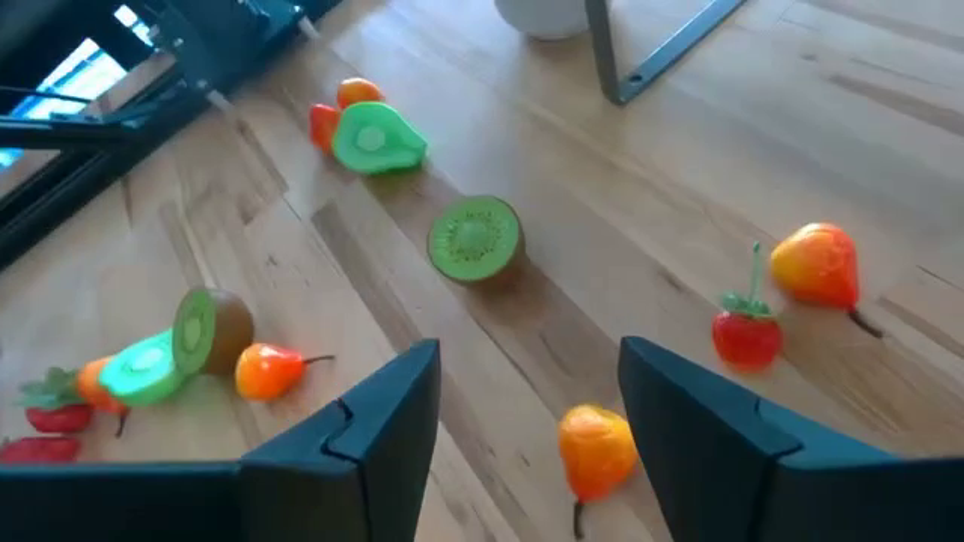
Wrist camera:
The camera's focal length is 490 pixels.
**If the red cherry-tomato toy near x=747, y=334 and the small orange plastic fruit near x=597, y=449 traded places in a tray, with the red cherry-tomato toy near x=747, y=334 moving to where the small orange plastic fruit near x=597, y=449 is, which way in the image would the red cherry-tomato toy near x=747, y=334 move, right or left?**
left

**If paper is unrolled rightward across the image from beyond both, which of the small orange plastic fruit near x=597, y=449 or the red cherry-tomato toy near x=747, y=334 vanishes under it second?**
the red cherry-tomato toy

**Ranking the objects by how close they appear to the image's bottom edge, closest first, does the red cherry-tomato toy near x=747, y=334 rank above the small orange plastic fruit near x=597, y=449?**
no

